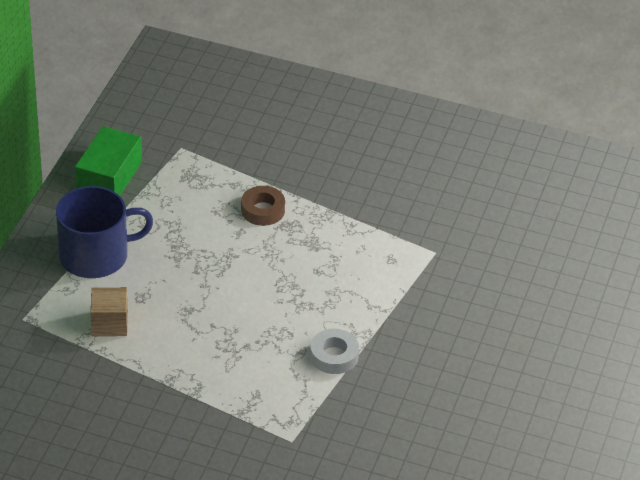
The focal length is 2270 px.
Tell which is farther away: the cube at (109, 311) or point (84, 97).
When the cube at (109, 311) and point (84, 97) are compared by camera distance, the farther is point (84, 97).

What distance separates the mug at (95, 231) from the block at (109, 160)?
In the real scene, the mug at (95, 231) and the block at (109, 160) are separated by 0.11m, point to point.

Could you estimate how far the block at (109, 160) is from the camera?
The estimated depth of the block at (109, 160) from the camera is 3.11m.

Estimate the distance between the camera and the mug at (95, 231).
The estimated depth of the mug at (95, 231) from the camera is 3.07m.

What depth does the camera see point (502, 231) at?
Point (502, 231) sits 3.10m from the camera.

